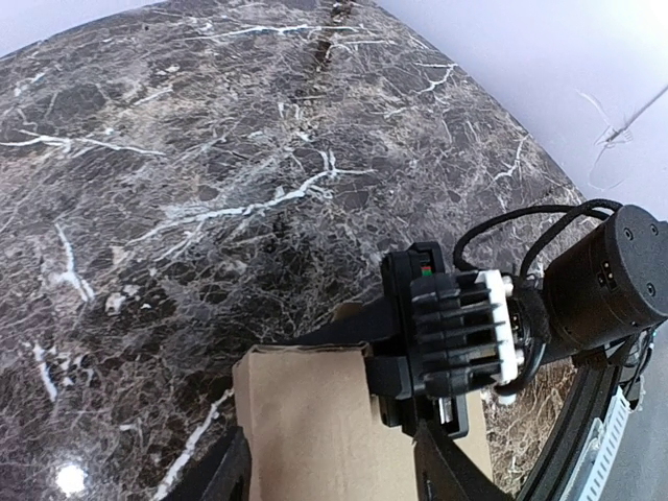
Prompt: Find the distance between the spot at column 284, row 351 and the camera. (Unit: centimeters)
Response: The camera is separated from the spot at column 284, row 351 by 13.7 cm.

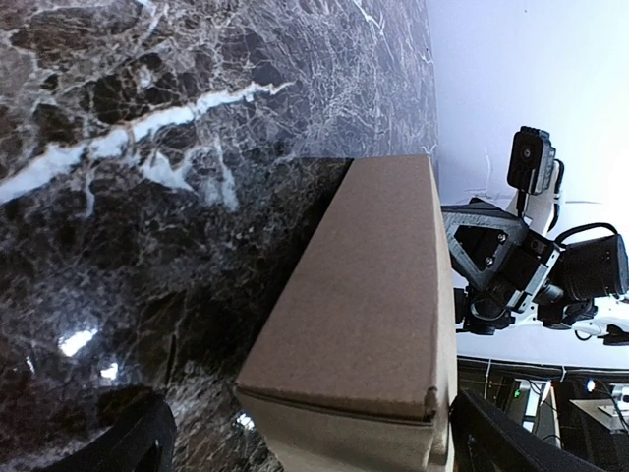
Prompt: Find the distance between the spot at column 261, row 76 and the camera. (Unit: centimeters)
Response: The camera is separated from the spot at column 261, row 76 by 13.0 cm.

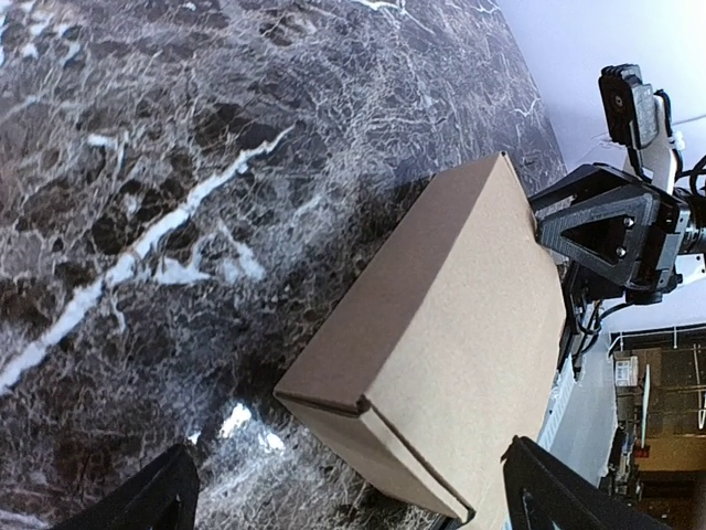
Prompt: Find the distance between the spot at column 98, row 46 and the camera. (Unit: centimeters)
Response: The camera is separated from the spot at column 98, row 46 by 10.7 cm.

